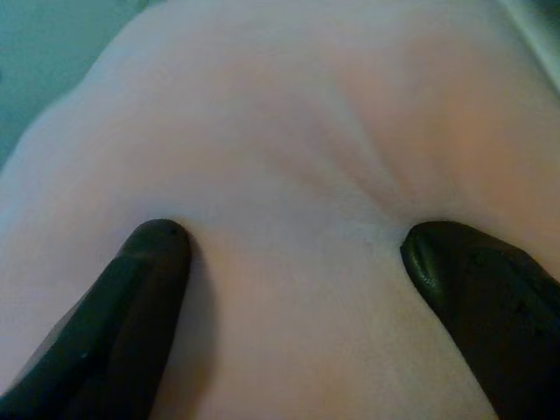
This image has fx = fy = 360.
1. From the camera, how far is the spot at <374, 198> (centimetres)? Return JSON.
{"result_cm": 9.7}
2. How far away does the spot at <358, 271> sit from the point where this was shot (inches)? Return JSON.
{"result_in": 3.6}
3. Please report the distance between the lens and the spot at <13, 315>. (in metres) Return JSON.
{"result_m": 0.100}
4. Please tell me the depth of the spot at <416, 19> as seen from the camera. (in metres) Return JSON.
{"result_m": 0.112}
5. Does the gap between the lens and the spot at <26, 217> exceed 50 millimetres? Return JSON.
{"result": true}
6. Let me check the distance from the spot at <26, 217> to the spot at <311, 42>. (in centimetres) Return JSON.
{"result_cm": 10.7}
